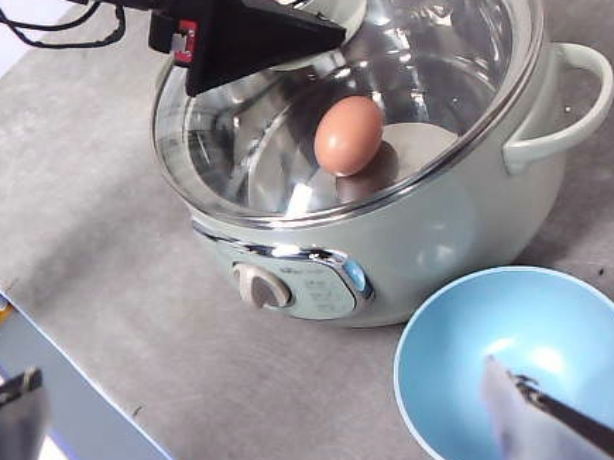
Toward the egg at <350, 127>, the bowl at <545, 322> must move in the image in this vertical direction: up.
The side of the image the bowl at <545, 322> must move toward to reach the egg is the left.
